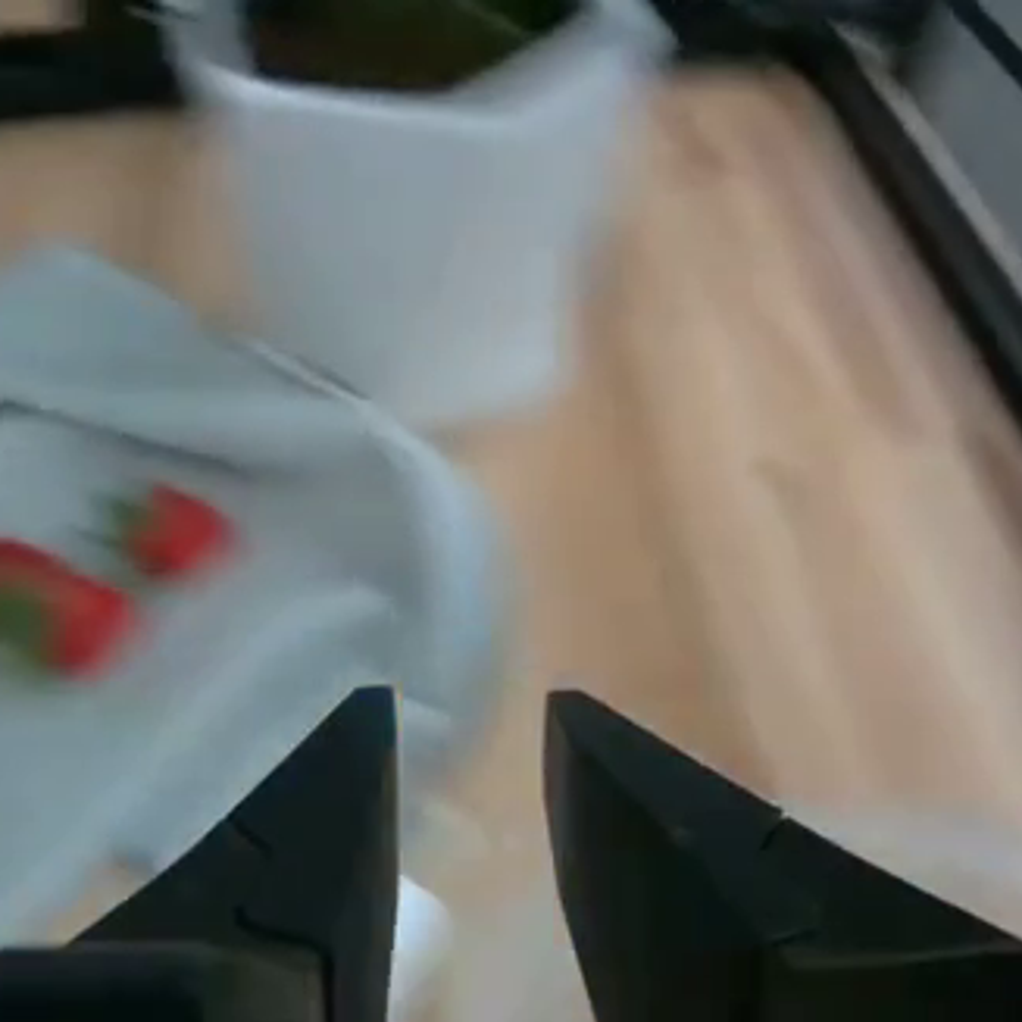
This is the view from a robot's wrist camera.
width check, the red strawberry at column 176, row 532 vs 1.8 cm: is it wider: yes
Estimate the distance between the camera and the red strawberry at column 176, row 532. The red strawberry at column 176, row 532 is at a depth of 33.3 cm.
